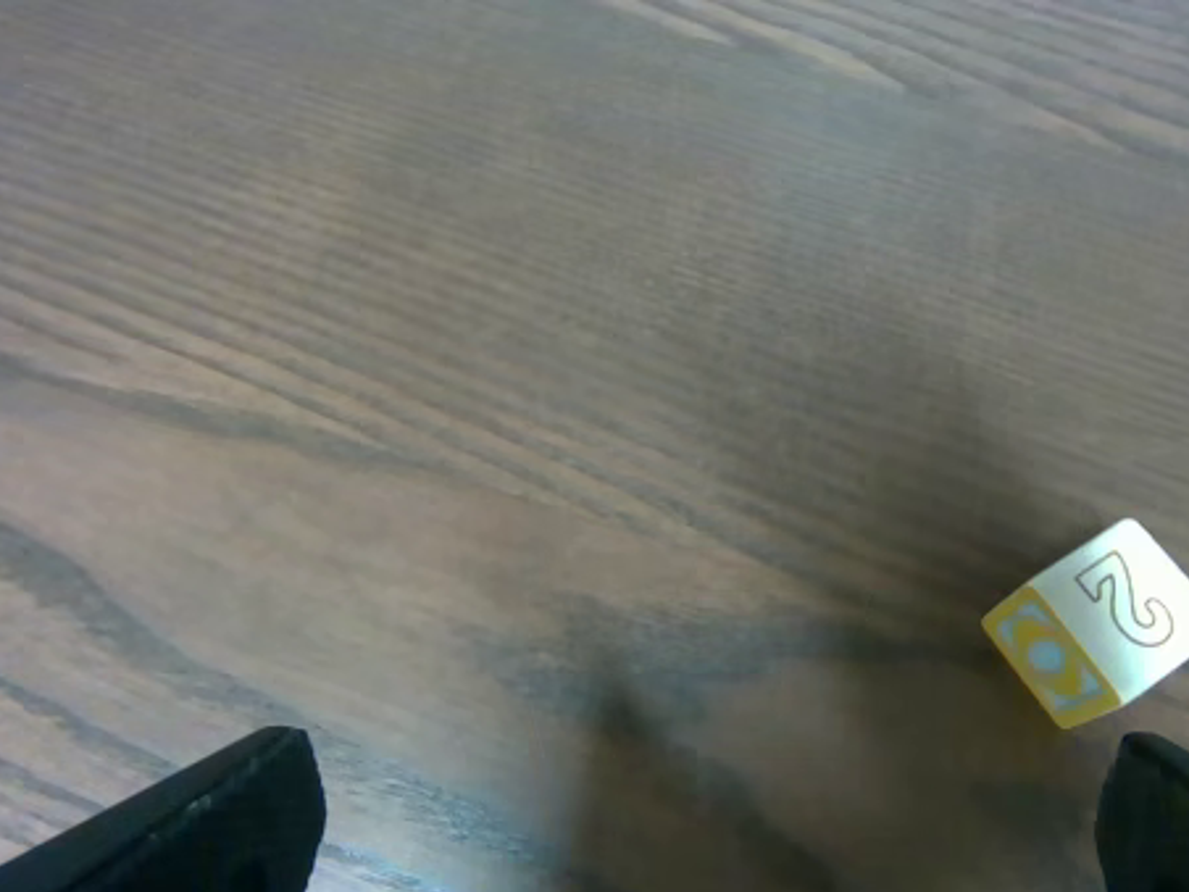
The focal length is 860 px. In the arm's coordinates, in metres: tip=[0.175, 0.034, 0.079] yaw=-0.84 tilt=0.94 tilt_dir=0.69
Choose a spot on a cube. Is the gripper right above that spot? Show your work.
Cube: pixel (1108, 619)
Where the gripper would land: (671, 842)
Offset right in the image ≈ 0.086 m
Offset up in the image ≈ 0.040 m
Image right, in the arm's axes = (cos(yaw), sin(yaw)) = (cos(-0.84), sin(-0.84)) = (0.667, -0.745)
Image up, in the arm's axes = (-sin(yaw), cos(yaw)) = (0.745, 0.667)
Move = offset right · image right + offset up · image up = 0.086 · (0.667, -0.745) + 0.040 · (0.745, 0.667) = (0.087, -0.037) m
Target = tip + move = (0.175, 0.034) + (0.087, -0.037) = (0.262, -0.003) m
Length of the move = √(0.087² + (-0.037)²) = 0.095 m
Lined up (within 0.02 m)? 0.095 ≥ 0.02, so no
